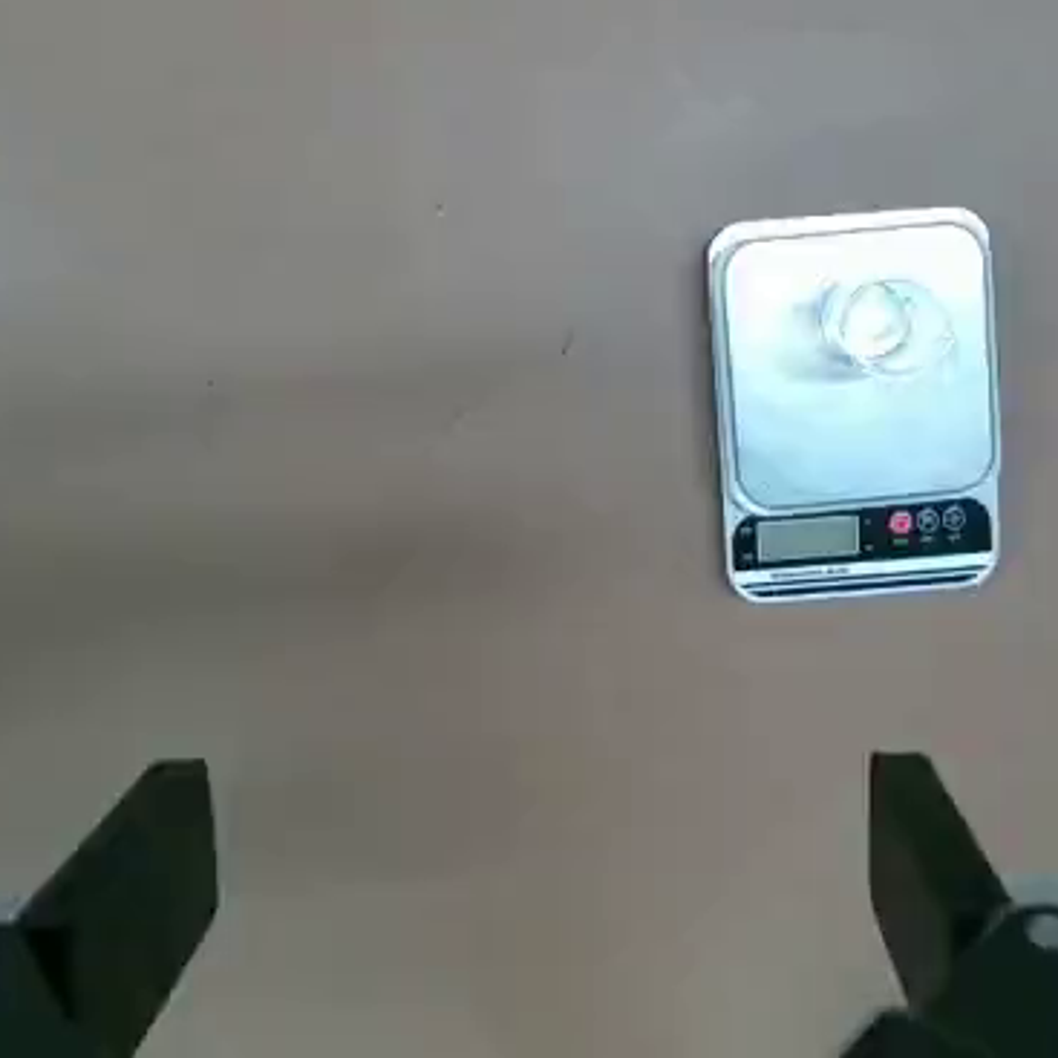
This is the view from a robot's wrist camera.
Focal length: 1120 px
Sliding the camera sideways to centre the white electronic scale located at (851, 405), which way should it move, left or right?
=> right
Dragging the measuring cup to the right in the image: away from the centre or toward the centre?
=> away from the centre
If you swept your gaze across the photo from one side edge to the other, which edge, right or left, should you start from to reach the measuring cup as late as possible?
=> left
